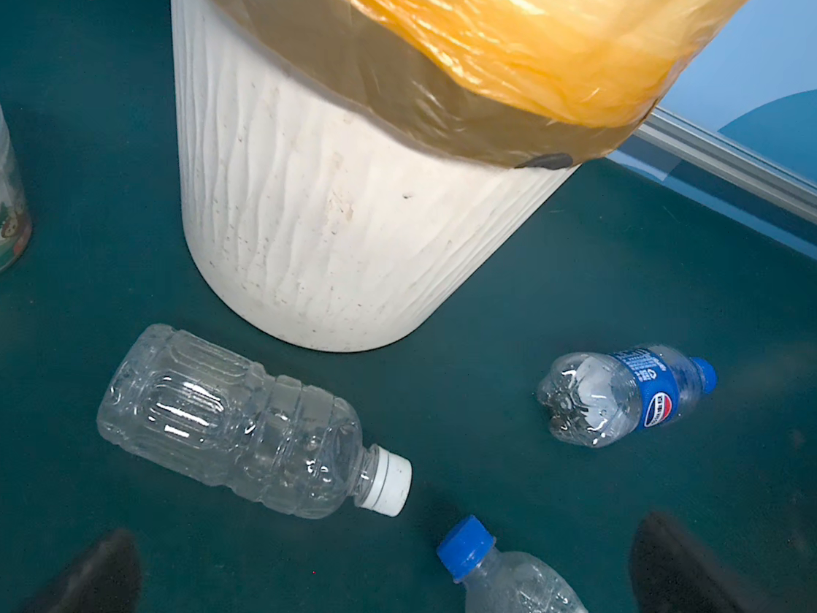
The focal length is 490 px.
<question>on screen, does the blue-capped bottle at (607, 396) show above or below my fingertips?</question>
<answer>above</answer>
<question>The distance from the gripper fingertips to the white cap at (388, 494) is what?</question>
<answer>177 mm</answer>
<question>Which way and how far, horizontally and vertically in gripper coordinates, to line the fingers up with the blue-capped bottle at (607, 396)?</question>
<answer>155 mm right, 142 mm down</answer>
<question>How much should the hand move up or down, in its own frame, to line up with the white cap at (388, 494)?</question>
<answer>135 mm down</answer>
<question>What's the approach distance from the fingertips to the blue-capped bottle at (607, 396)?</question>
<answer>191 mm</answer>
